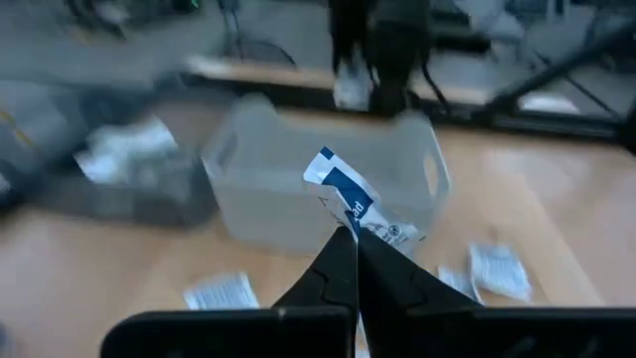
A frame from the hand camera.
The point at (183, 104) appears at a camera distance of 48.9cm.
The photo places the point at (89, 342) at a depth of 21.8cm.
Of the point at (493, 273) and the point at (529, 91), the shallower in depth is the point at (493, 273).
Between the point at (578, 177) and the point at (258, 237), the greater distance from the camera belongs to the point at (578, 177).
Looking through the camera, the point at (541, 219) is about 33.9cm away.
